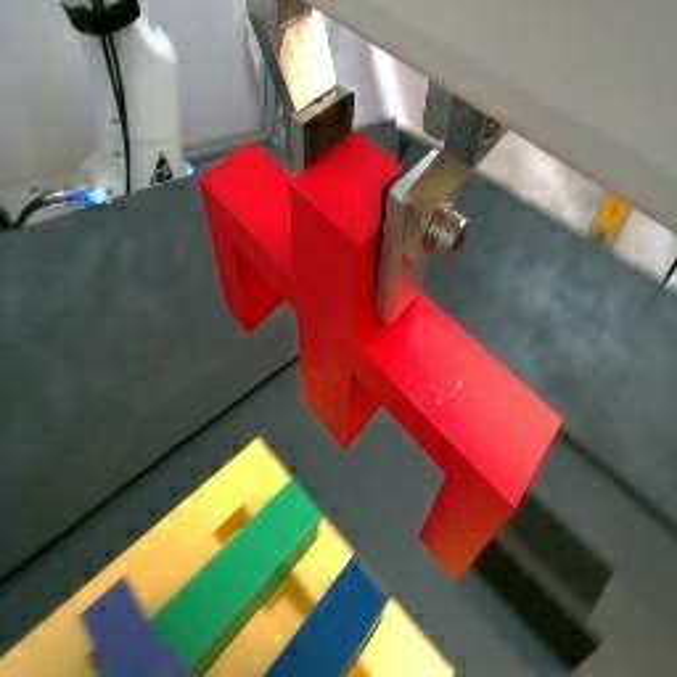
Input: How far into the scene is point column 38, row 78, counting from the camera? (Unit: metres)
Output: 0.734
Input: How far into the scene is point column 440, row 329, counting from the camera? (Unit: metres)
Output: 0.148
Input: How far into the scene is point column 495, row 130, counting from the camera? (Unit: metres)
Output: 0.097
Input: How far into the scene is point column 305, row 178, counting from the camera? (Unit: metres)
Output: 0.128
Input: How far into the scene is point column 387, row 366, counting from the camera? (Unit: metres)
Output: 0.138
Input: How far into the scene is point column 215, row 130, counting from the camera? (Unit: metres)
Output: 1.023
